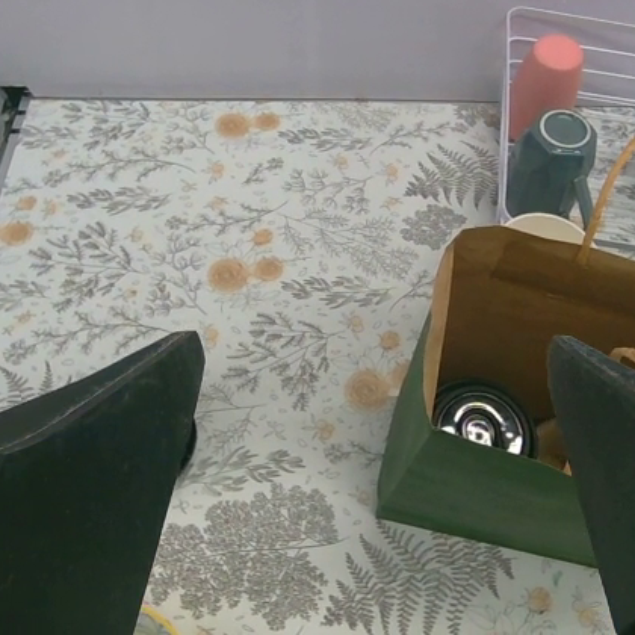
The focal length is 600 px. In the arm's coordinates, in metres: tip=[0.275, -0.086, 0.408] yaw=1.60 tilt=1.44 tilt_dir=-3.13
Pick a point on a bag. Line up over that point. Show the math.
Bag: pixel (481, 490)
Where the gripper would land: (320, 555)
Gap right in the picture ≈ 0.079 m
Gap up in the picture ≈ 0.010 m
Picture right, in the arm's axes = (cos(yaw), sin(yaw)) = (cos(1.60), sin(1.60)) = (-0.029, 1.000)
Picture up, in the arm's axes = (-sin(yaw), cos(yaw)) = (-1.000, -0.029)
Move = gap right × picture right + gap up × picture up = 0.079 × (-0.029, 1.000) + 0.010 × (-1.000, -0.029) = (-0.012, 0.079) m
New position = tip + move = (0.275, -0.086) + (-0.012, 0.079) = (0.263, -0.007) m
Length of the move = √((-0.012)² + 0.079²) = 0.080 m
Lined up already (within 0.02 m)? 0.080 ≥ 0.02, so no
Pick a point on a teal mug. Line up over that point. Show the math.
Teal mug: pixel (557, 153)
Where the gripper would land: (320, 555)
Gap right in the picture ≈ 0.190 m
Gap up in the picture ≈ 0.321 m
Picture right, in the arm's axes = (cos(yaw), sin(yaw)) = (cos(1.60), sin(1.60)) = (-0.029, 1.000)
Picture up, in the arm's axes = (-sin(yaw), cos(yaw)) = (-1.000, -0.029)
Move = gap right × picture right + gap up × picture up = 0.190 × (-0.029, 1.000) + 0.321 × (-1.000, -0.029) = (-0.327, 0.181) m
New position = tip + move = (0.275, -0.086) + (-0.327, 0.181) = (-0.052, 0.095) m
Length of the move = √((-0.327)² + 0.181²) = 0.374 m
Lined up already (within 0.02 m)? 0.374 ≥ 0.02, so no
